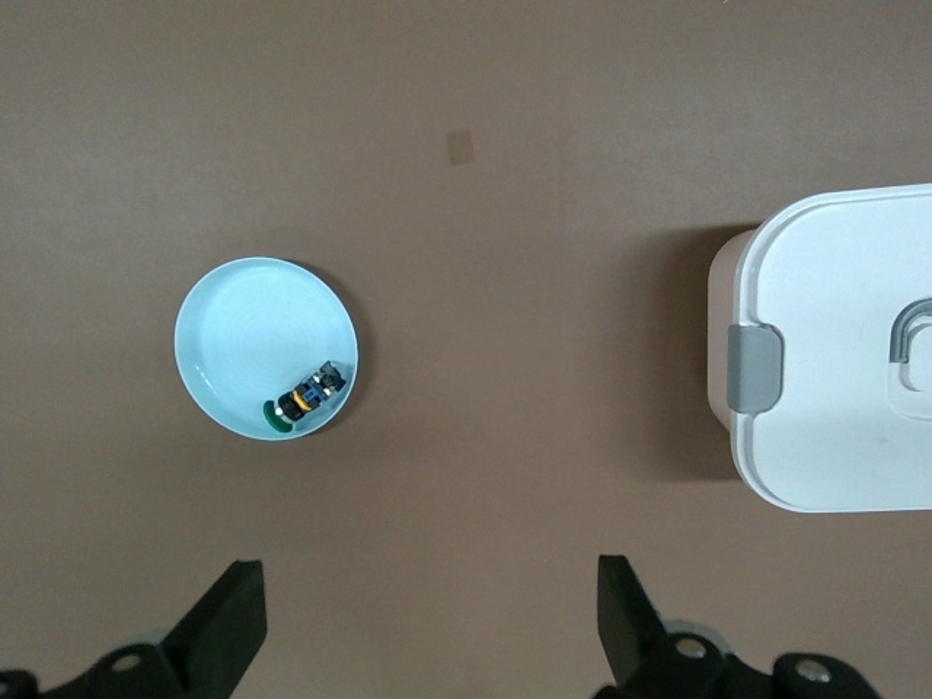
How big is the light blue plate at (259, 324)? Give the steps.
True size ≈ 18.5 cm
Opposite edges: (175, 349), (357, 349)
Size in pixels = 357 - 175 = 182 px
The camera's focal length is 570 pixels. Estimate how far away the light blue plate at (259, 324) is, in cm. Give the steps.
Distance = focal length · true size / size in pixels = 570 · 18.5 / 182 = 57.9 cm
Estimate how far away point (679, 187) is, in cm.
52.3
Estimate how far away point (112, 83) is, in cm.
52.9
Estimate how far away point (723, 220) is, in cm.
52.7
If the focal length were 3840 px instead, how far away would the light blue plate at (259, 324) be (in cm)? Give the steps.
Distance = focal length · true size / size in pixels = 3840 · 18.5 / 182 = 390.3 cm
